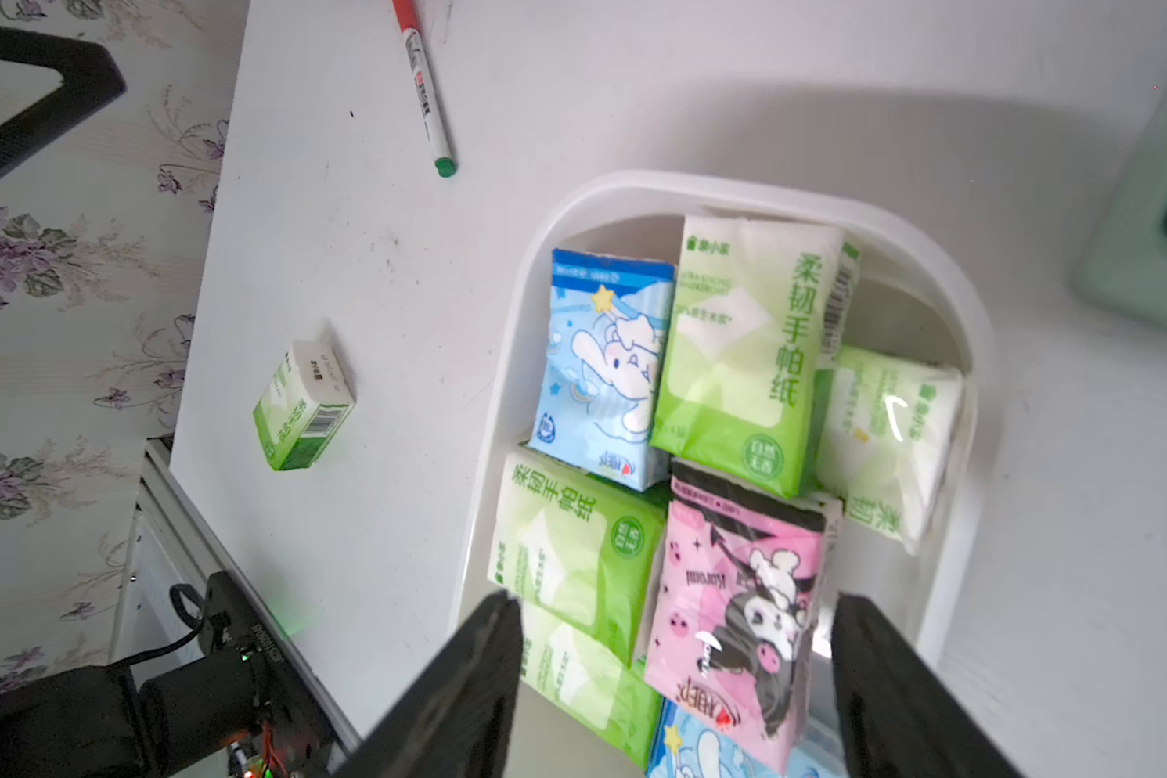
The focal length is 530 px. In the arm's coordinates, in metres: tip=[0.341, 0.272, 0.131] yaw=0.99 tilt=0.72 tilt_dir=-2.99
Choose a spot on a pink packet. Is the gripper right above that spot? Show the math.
Pink packet: at (740, 591)
Spot straight below the gripper: (775, 528)
Gap right in the picture ≈ -0.010 m
Gap up in the picture ≈ -0.019 m
Picture right, in the arm's axes = (cos(yaw), sin(yaw)) = (cos(0.99), sin(0.99)) = (0.549, 0.836)
Picture up, in the arm's axes = (-sin(yaw), cos(yaw)) = (-0.836, 0.549)
Move = gap right · picture right + gap up · picture up = -0.010 · (0.549, 0.836) + (-0.019) · (-0.836, 0.549) = (0.010, -0.019) m
Target = tip + move = (0.341, 0.272) + (0.010, -0.019) = (0.351, 0.253) m
Distance to move = √(0.010² + (-0.019)²) = 0.021 m
Lined up (within 0.02 m)? 0.021 ≥ 0.02, so no
